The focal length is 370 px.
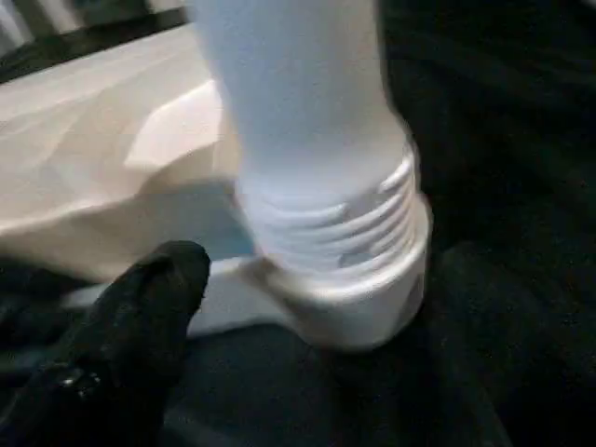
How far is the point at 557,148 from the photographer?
0.611 feet

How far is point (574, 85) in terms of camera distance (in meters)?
0.22

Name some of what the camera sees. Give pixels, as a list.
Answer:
- corner socket (363, 308)

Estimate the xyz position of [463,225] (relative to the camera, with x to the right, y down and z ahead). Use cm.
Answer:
(7.4, 0.0, 16.6)

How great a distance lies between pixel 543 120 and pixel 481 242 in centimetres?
10.1

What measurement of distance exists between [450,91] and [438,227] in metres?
0.13

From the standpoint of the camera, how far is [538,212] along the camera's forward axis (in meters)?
0.16

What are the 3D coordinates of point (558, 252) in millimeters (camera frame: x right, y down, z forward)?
(103, 11, 144)

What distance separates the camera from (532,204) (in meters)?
0.17

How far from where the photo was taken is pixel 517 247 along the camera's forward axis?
0.495ft

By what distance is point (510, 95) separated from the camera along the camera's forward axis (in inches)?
9.10

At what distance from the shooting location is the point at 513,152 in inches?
7.58

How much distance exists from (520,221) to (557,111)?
9.4 cm

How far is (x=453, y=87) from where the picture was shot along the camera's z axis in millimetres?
256
